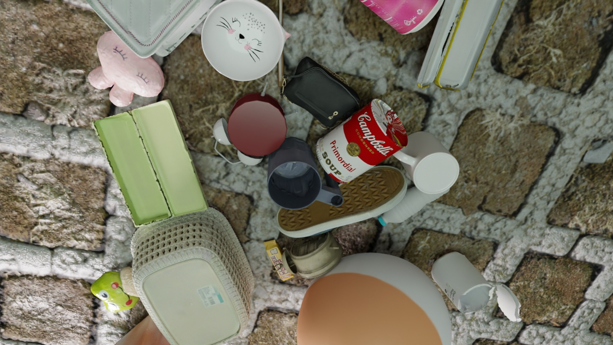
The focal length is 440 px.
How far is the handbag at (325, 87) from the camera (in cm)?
68.3
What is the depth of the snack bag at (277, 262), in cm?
84.0
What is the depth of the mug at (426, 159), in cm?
72.3
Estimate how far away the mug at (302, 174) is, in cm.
71.4
